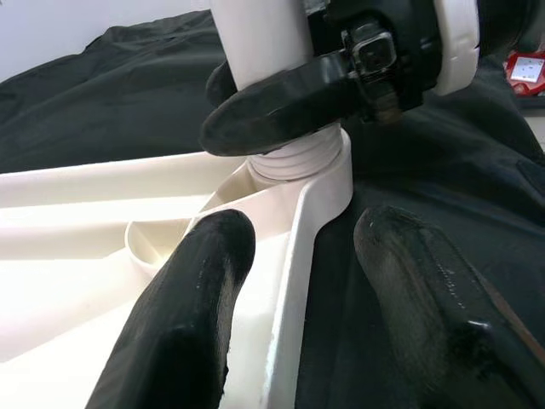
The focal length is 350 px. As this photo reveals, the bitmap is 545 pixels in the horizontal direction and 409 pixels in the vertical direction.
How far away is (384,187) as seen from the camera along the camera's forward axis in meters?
0.180

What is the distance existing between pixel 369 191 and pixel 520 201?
0.066 m

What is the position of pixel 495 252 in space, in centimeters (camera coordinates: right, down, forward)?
(9.2, 2.0, 14.3)

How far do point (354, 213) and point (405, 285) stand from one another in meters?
0.109

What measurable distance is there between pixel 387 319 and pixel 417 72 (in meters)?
0.088

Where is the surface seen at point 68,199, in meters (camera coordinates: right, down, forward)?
(-0.136, -0.003, 0.230)

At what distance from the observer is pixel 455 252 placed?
6.8 cm

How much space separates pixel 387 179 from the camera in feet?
0.598

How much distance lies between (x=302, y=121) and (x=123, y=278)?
0.370ft

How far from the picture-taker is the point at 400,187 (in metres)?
0.176

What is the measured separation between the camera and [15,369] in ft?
0.495

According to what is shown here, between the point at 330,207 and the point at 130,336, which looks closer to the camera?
the point at 130,336

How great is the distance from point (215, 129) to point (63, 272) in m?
0.125

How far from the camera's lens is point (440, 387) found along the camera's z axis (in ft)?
0.203

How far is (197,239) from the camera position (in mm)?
78

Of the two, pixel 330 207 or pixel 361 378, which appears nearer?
pixel 361 378

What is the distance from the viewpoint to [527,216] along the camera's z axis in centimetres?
14.9

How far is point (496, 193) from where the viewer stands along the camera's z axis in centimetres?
15.6

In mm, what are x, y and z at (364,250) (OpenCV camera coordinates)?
(25, 13, 95)

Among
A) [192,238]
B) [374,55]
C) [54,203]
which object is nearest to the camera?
[192,238]

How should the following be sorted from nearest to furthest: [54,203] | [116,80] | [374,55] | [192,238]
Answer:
[192,238]
[374,55]
[54,203]
[116,80]

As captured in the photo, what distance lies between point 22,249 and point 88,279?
6.9 cm

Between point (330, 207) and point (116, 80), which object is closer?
point (330, 207)
